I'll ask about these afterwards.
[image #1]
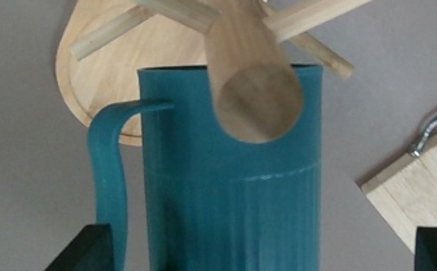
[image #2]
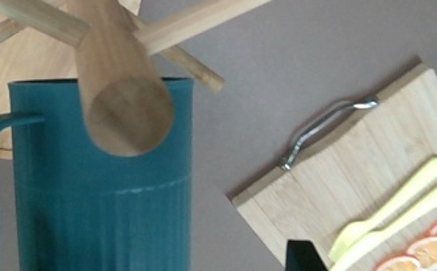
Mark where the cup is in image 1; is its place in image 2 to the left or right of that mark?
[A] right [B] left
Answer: B
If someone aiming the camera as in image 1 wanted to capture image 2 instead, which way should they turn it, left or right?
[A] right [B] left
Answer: A
